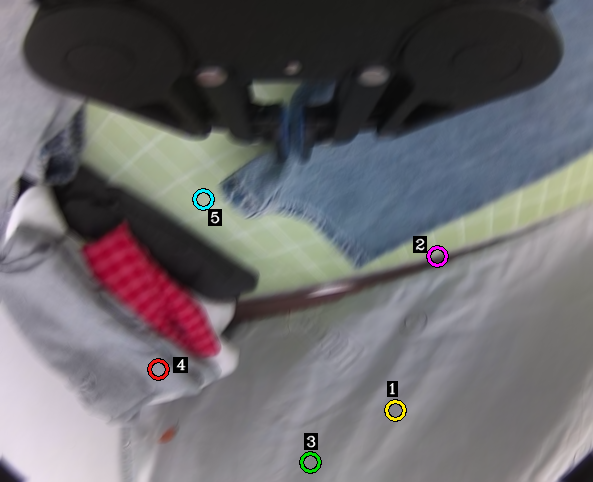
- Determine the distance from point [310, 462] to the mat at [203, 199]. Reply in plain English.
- The distance is about 29.8 cm.
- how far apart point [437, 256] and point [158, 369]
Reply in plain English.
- I'd say 34.1 cm.
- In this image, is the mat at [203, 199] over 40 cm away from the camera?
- No.
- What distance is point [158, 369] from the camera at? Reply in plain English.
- Around 23.3 cm.
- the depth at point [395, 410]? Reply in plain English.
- Around 21.7 cm.
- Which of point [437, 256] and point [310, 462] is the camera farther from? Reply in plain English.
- That's point [437, 256].
